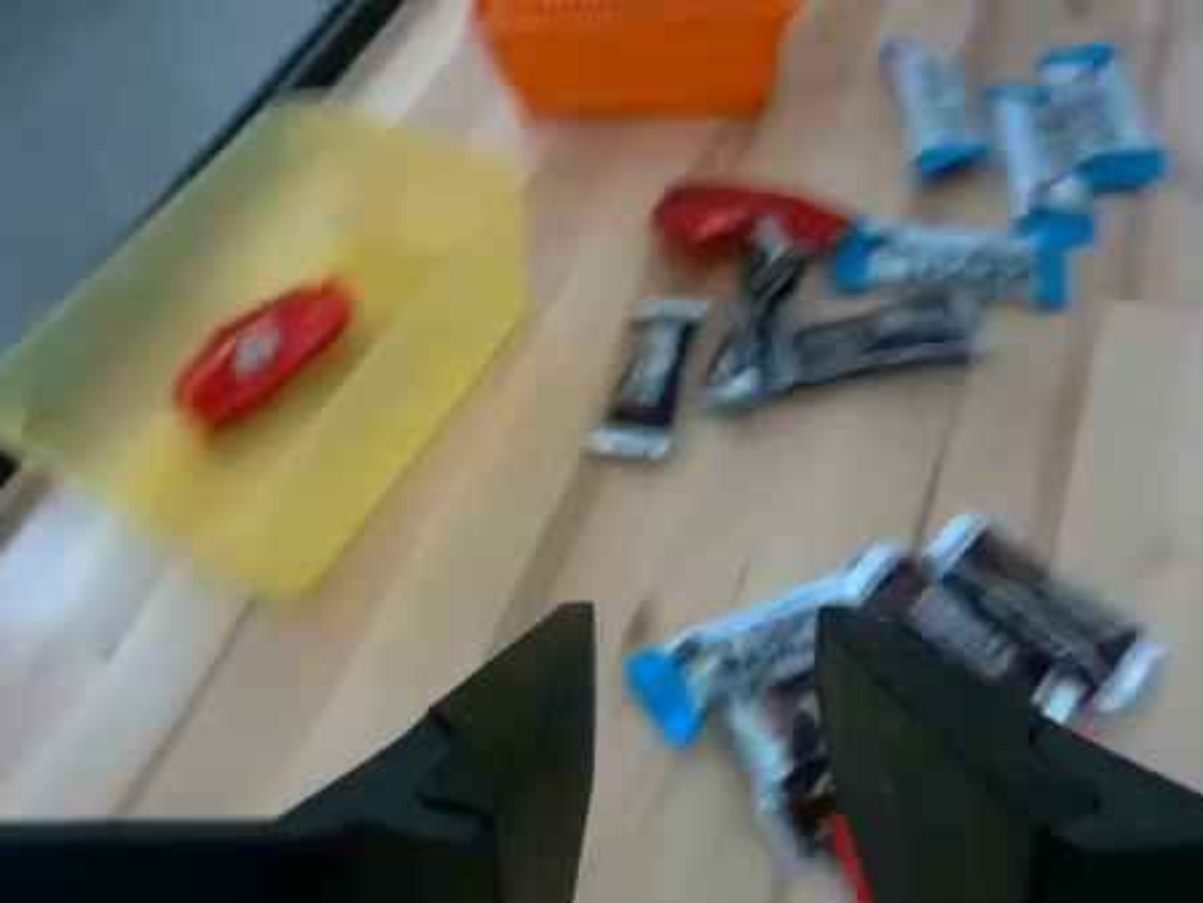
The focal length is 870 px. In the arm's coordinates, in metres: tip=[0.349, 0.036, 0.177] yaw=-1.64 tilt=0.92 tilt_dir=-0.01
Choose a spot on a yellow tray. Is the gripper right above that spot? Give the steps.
Yellow tray: pixel (344, 196)
Going straight down, the gripper lands at: (714, 877)
Error right in the image ~ -0.153 m
Error up in the image ~ 0.282 m
Image right, in the arm's axes = (cos(yaw), sin(yaw)) = (cos(-1.64), sin(-1.64)) = (-0.069, -0.998)
Image up, in the arm's axes = (-sin(yaw), cos(yaw)) = (0.998, -0.069)
Move = error right * image right + error up * image up = -0.153 * (-0.069, -0.998) + 0.282 * (0.998, -0.069) = (0.292, 0.133) m
New position = tip + move = (0.349, 0.036) + (0.292, 0.133) = (0.641, 0.169) m
Distance to move = sqrt(0.292**2 + 0.133**2) = 0.321 m
Lined up (within 0.02 m)? 0.321 >= 0.02, so no
